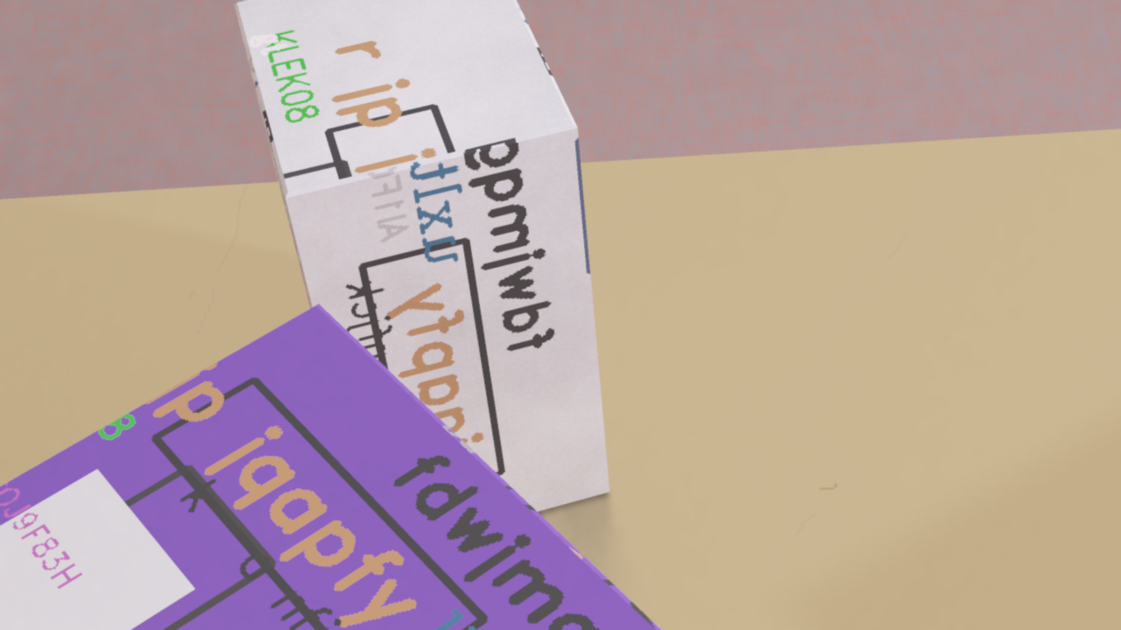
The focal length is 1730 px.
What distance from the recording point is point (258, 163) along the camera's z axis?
188.1cm

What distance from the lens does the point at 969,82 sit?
188.6 cm

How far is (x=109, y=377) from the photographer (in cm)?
49.9

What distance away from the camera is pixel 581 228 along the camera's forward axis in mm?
388

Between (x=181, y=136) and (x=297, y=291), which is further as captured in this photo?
(x=181, y=136)

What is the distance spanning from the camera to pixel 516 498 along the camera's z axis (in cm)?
18.4

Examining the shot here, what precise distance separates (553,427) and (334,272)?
81mm

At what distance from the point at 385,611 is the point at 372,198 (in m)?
0.20

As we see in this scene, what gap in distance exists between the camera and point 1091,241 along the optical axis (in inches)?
20.02

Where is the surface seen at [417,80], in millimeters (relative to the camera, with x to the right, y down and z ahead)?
(-32, -52, 383)

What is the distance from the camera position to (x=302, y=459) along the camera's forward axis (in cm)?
19.0

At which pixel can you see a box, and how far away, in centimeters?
[443, 217], 37.5 centimeters

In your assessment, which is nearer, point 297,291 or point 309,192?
point 309,192

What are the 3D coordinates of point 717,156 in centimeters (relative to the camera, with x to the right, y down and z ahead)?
(5.0, -5.0, 54.9)

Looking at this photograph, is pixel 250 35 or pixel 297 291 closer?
pixel 250 35

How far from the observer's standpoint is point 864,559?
1.423 ft

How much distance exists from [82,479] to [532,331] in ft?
0.72

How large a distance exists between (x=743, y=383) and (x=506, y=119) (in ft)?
0.46
